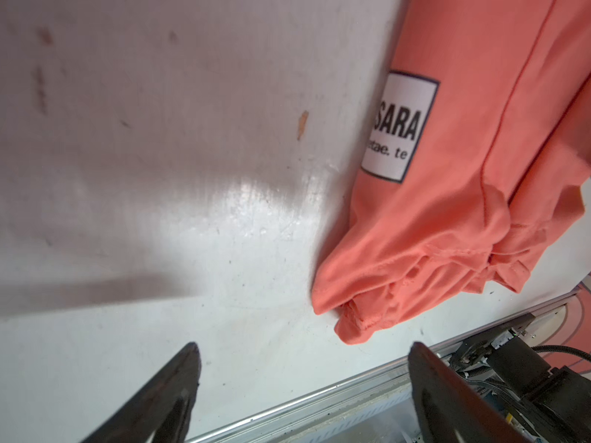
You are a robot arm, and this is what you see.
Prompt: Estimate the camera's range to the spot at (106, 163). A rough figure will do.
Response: It's roughly 73 mm from the lens.

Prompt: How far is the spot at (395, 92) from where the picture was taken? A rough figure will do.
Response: It's roughly 88 mm from the lens.

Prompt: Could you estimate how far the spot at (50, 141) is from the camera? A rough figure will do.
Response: Approximately 66 mm.

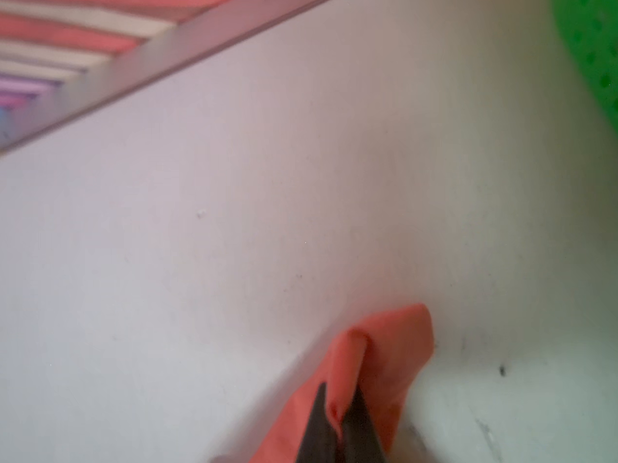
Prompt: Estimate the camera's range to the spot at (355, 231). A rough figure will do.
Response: It's roughly 123 mm from the lens.

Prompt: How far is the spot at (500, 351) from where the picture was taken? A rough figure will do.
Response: It's roughly 107 mm from the lens.

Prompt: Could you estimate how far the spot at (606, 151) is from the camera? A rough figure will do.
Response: Approximately 100 mm.

